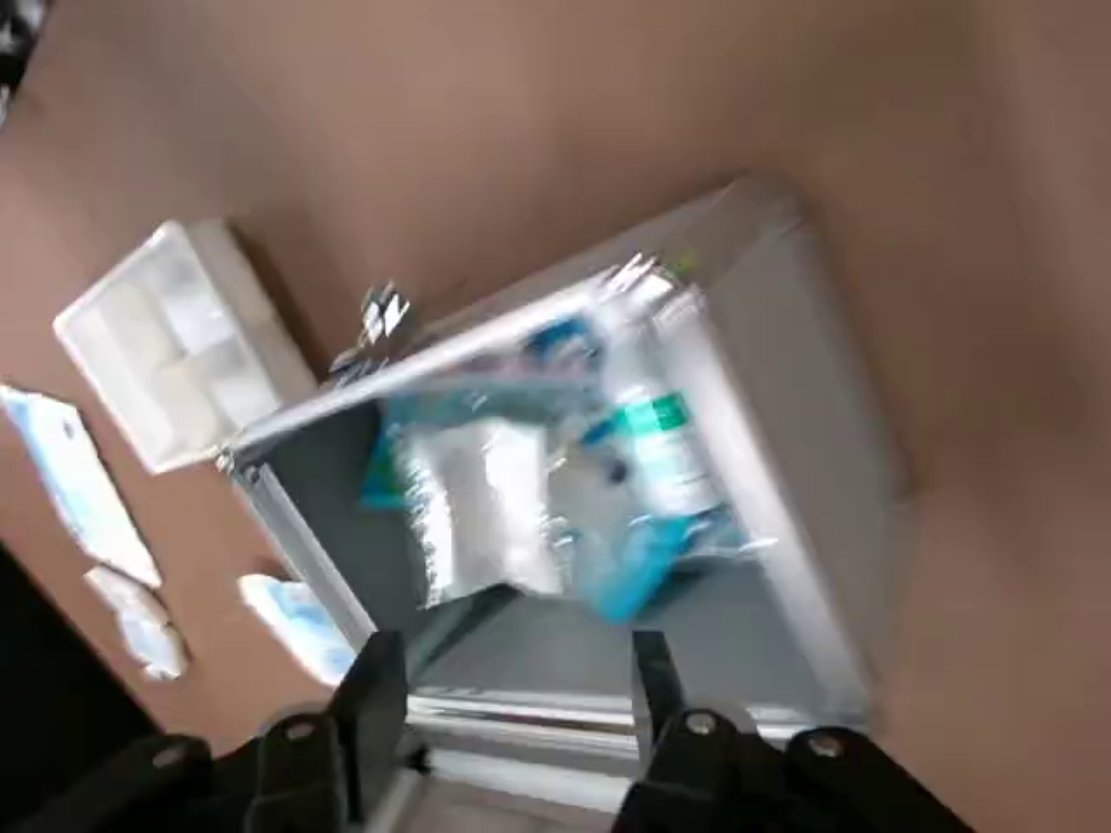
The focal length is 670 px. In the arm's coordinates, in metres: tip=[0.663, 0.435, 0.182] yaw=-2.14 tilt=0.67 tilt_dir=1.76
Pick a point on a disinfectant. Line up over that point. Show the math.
Disinfectant: pixel (669, 450)
Where the gripper would land: (747, 352)
Error right in the picture: about -0.012 m
Error up in the picture: about -0.021 m
Picture right, in the arm's axes = (cos(yaw), sin(yaw)) = (cos(-2.14), sin(-2.14)) = (-0.539, -0.842)
Picture up, in the arm's axes = (-sin(yaw), cos(yaw)) = (0.842, -0.539)
Move = error right * picture right + error up * picture up = -0.012 * (-0.539, -0.842) + (-0.021) * (0.842, -0.539) = (-0.011, 0.021) m
Target = tip + move = (0.663, 0.435) + (-0.011, 0.021) = (0.652, 0.456) m
Distance to move = sqrt((-0.011)^2 + 0.021^2) = 0.024 m
Lined up to begin with (within 0.02 m)? 0.024 >= 0.02, so no
